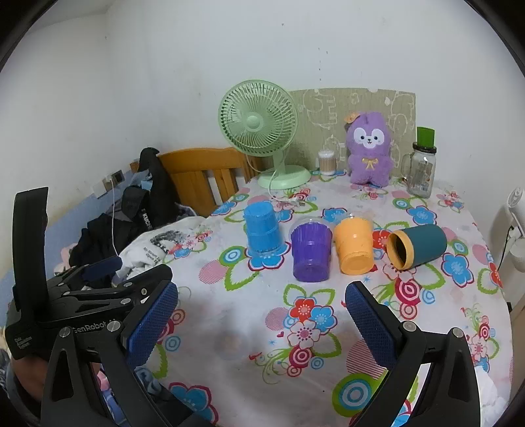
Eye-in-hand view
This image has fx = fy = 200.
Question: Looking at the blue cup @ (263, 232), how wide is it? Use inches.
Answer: 2.3 in

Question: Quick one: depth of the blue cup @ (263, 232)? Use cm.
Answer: 35.4 cm

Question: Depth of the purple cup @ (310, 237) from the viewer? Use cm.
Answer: 29.3 cm

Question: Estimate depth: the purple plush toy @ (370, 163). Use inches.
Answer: 19.1 in

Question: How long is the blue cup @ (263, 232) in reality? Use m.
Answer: 0.092 m

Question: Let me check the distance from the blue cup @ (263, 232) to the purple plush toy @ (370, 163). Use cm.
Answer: 37.7 cm

